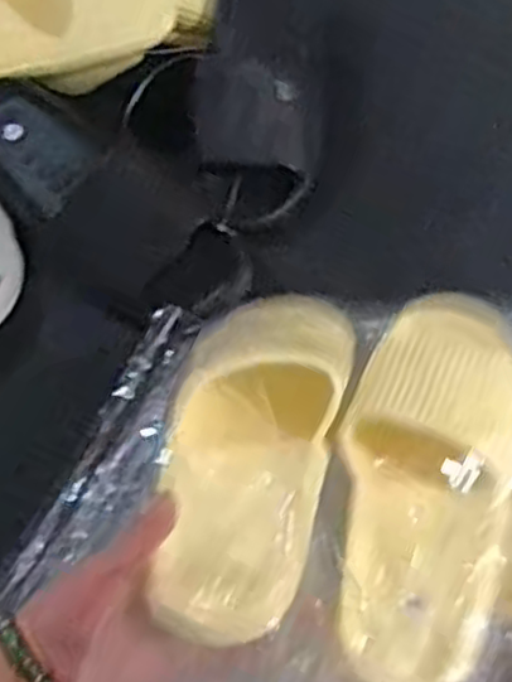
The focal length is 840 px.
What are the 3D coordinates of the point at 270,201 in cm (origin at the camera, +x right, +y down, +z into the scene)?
(1.6, -12.3, 74.7)

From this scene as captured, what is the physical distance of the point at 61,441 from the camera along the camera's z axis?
2.307 feet

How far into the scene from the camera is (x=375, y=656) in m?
0.447

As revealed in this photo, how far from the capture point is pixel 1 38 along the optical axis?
0.779 meters

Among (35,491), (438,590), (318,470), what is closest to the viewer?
(438,590)

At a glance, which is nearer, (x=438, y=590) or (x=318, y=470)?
(x=438, y=590)

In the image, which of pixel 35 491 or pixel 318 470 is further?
pixel 35 491

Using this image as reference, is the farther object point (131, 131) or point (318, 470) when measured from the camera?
point (131, 131)

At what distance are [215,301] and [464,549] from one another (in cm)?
31.5

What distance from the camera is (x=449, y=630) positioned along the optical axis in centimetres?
45.3

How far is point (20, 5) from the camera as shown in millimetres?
778

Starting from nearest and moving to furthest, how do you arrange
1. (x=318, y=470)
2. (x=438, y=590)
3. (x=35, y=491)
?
(x=438, y=590)
(x=318, y=470)
(x=35, y=491)

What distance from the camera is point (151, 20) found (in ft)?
2.471

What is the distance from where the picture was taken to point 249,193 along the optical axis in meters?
0.735

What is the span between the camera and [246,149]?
2.359 ft

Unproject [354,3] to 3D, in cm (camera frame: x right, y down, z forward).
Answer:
(9.5, -31.5, 78.3)

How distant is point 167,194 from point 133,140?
54mm

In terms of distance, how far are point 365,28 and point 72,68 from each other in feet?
0.880

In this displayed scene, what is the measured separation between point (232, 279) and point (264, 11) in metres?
0.248

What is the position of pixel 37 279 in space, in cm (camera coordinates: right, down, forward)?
(-17.6, -5.0, 72.8)

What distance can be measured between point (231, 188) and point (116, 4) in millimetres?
195

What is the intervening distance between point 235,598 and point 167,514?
61 millimetres

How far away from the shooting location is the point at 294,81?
75.1 cm
